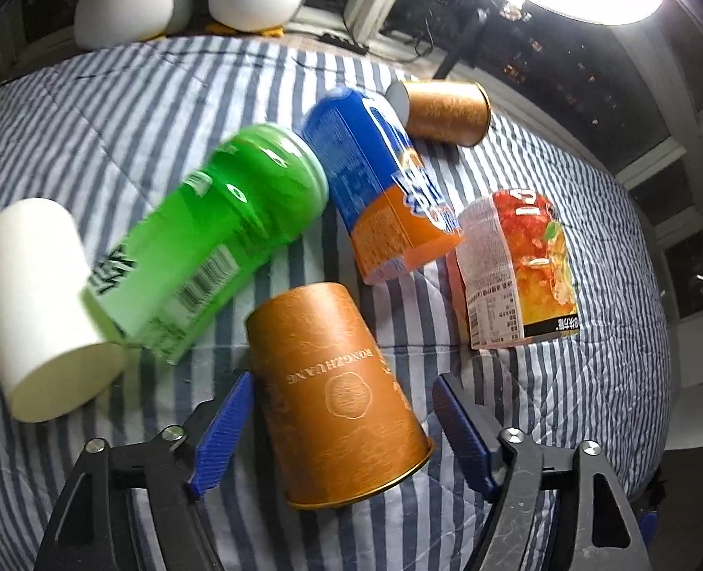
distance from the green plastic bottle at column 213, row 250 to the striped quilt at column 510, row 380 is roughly 0.22 m
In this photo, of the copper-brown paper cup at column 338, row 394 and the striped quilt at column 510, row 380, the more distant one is the striped quilt.
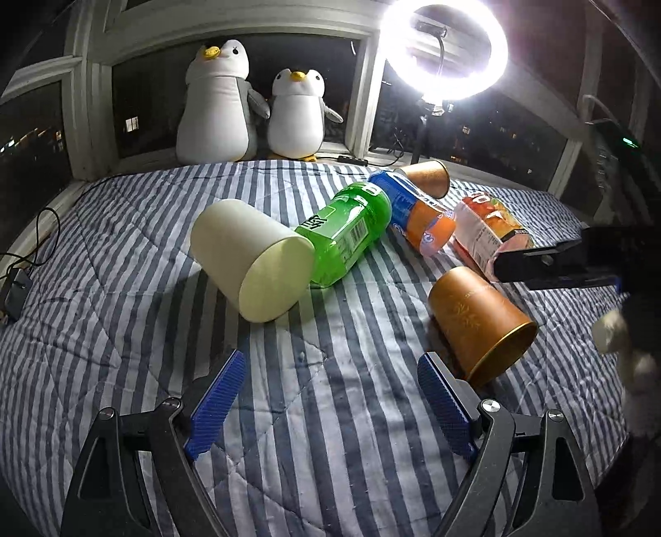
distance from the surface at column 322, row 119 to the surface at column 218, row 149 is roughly 0.22 m
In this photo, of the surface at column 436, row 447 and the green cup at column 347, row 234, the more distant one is the green cup at column 347, row 234.
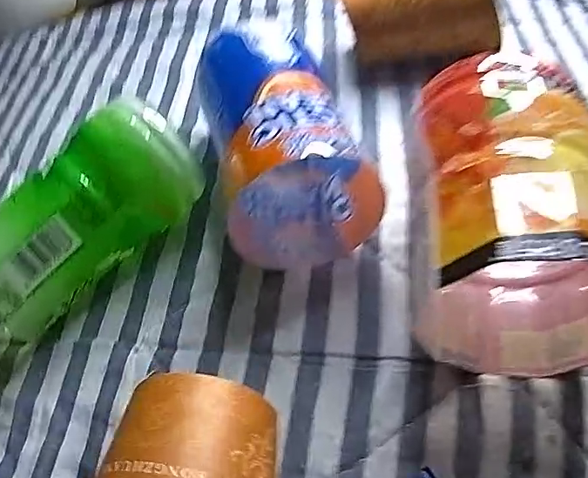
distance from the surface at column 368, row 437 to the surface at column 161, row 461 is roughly 0.08 m
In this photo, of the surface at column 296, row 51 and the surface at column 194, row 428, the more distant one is the surface at column 296, row 51.
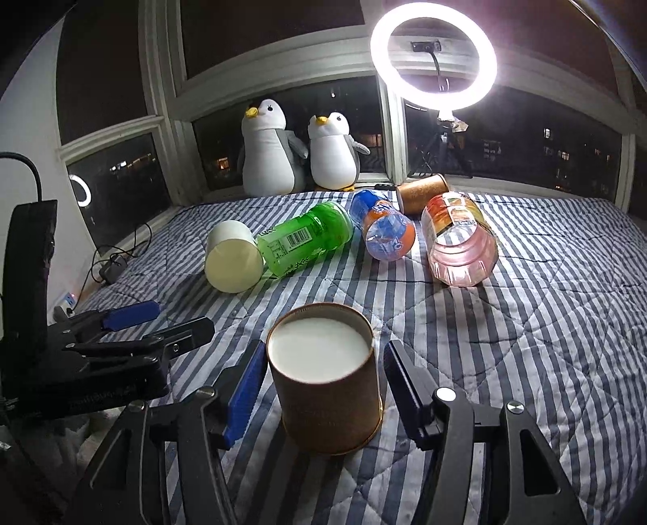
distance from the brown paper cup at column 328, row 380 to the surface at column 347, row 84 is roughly 0.70 m
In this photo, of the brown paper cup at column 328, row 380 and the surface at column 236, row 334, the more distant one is the surface at column 236, row 334.
